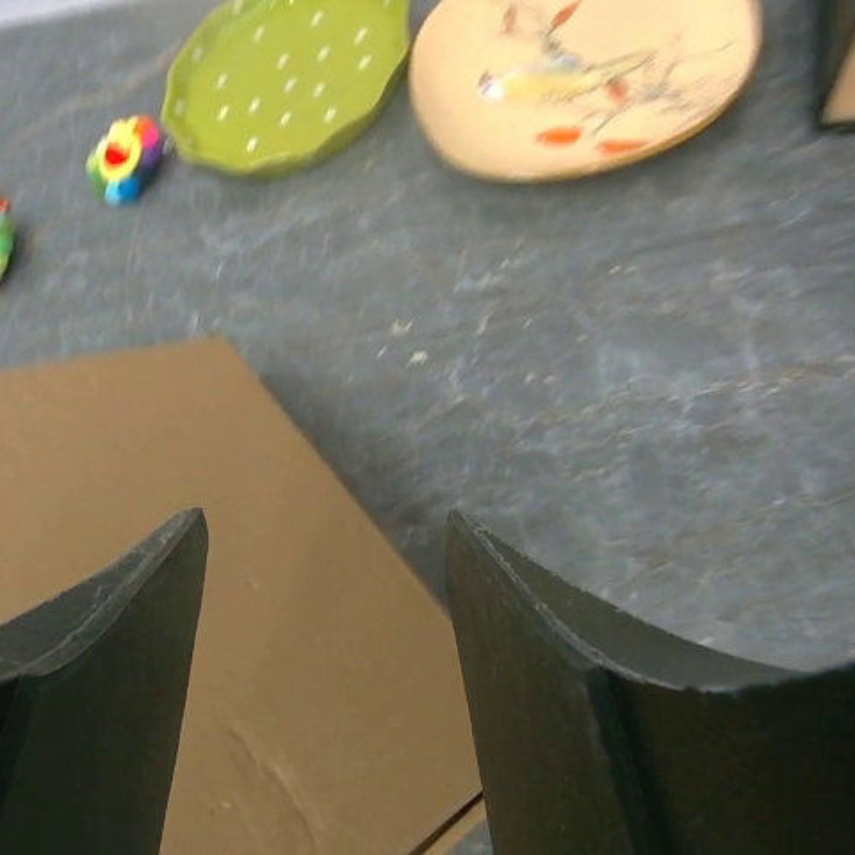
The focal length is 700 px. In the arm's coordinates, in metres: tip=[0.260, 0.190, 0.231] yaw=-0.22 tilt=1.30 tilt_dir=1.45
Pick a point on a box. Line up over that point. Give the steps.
Box: at (848, 105)
Going straight down, the gripper lands at: (485, 643)
Gap right in the image: about 0.214 m
Gap up in the image: about 0.253 m
Image right, in the arm's axes = (cos(yaw), sin(yaw)) = (cos(-0.22), sin(-0.22)) = (0.976, -0.218)
Image up, in the arm's axes = (-sin(yaw), cos(yaw)) = (0.218, 0.976)
Move = gap right * image right + gap up * image up = 0.214 * (0.976, -0.218) + 0.253 * (0.218, 0.976) = (0.264, 0.200) m
Target = tip + move = (0.260, 0.190) + (0.264, 0.200) = (0.524, 0.390) m
Distance to move = sqrt(0.264^2 + 0.200^2) = 0.331 m
Already lined up (within 0.02 m)? 0.331 >= 0.02, so no
